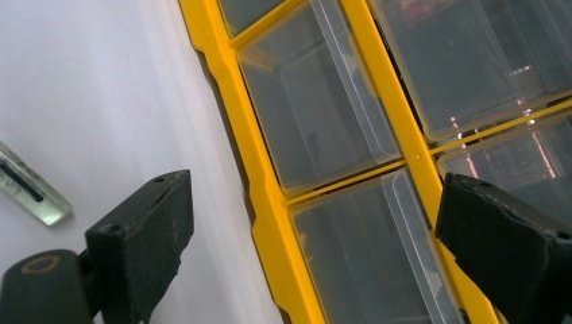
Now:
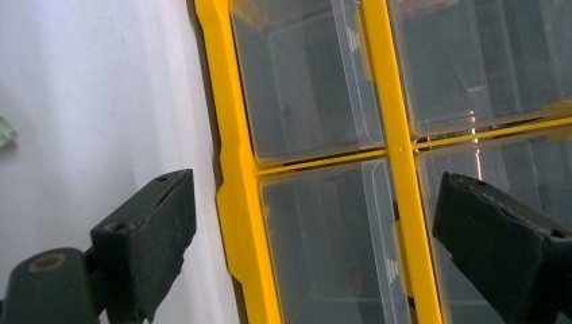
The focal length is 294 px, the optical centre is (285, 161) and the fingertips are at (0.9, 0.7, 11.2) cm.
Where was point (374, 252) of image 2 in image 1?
[411, 264]
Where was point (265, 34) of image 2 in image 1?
[275, 72]
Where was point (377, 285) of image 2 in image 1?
[422, 299]
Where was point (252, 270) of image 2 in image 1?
[296, 297]
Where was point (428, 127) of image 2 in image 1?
[442, 130]
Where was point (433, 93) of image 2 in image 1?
[440, 95]
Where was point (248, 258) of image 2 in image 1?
[290, 286]
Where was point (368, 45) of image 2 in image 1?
[366, 64]
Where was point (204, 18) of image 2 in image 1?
[216, 73]
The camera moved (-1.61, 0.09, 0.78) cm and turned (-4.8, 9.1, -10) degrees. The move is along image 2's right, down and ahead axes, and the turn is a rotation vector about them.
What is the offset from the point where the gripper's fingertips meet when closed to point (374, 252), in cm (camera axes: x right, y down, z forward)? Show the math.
In image 1: (411, 264)
Lens distortion: small
With the camera's turn undone = (411, 264) rotated by (4.8, -9.1, 10) degrees = (341, 248)
Disparity in x = 341 − 374 = -33 px
Pixels from centre = 341 − 285 = 56 px
Depth = (focal length × move right − pixels from centre × move ahead) / disparity = (294 × (-1.61) − 56 × 0.78) / (-33) = (-473.34 − 43.68) / (-33) = -517.02 / (-33) = 15.7 cm
Right of the camera = (x − centre x) × depth / focal length = (374 − 285) × 15.7 / 294 = 4.8 cm
Down from the camera = (y − centre y) × depth / focal length = (252 − 161) × 15.7 / 294 = 4.9 cm
From the fingertips = (right, down, depth) − fingertips = (4.8, 4.9, 15.7) − (0.9, 0.7, 11.2) = (3.9, 4.2, 4.5) cm
Between the fingers? no
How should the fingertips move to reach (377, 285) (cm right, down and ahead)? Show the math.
In image 1: (422, 299)
Lens distortion: small
With the camera's turn undone = (422, 299) rotated by (4.8, -9.1, 10) degrees = (344, 280)
Disparity in x = 344 − 377 = -33 px
Pixels from centre = 344 − 285 = 59 px
Depth = (focal length × move right − pixels from centre × move ahead) / disparity = (294 × (-1.61) − 59 × 0.78) / (-33) = (-473.34 − 46.02) / (-33) = -519.36 / (-33) = 15.7 cm
Right of the camera = (x − centre x) × depth / focal length = (377 − 285) × 15.7 / 294 = 4.9 cm
Down from the camera = (y − centre y) × depth / focal length = (285 − 161) × 15.7 / 294 = 6.6 cm
From the fingertips = (right, down, depth) − fingertips = (4.9, 6.6, 15.7) − (0.9, 0.7, 11.2) = (4.0, 5.9, 4.5) cm
Between the fingers? no
